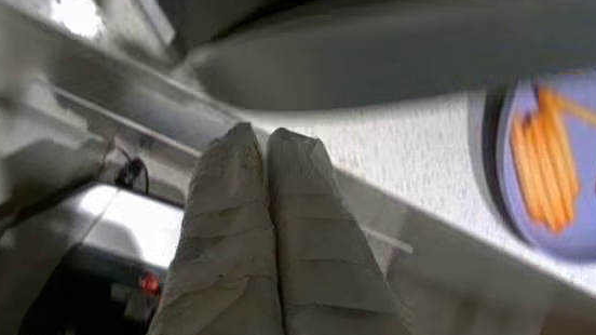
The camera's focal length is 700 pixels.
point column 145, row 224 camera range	1021 mm
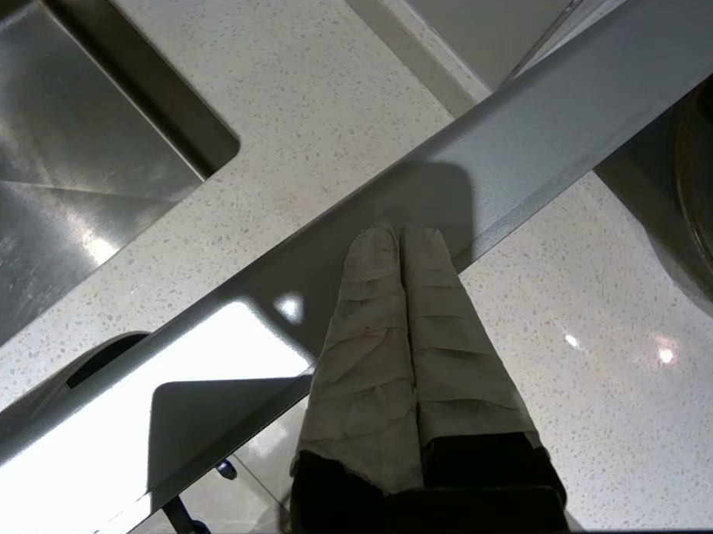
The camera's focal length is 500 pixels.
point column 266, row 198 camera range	419 mm
